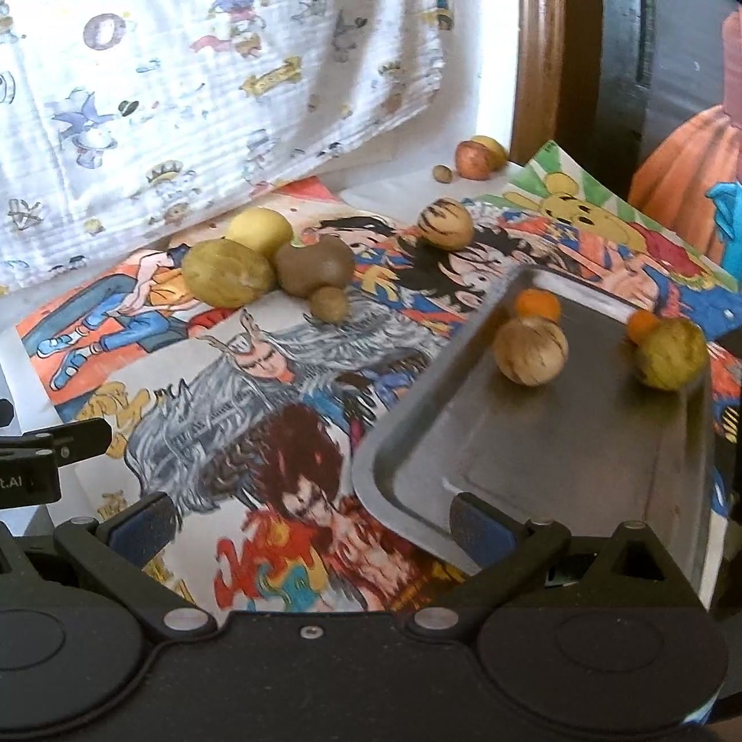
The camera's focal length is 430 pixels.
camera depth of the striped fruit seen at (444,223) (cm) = 36
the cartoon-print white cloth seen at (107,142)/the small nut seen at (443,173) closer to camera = cartoon-print white cloth
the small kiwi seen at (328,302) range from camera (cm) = 30
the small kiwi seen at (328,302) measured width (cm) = 3
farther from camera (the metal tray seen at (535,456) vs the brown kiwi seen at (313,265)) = brown kiwi
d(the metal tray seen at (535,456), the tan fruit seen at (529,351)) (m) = 0.06
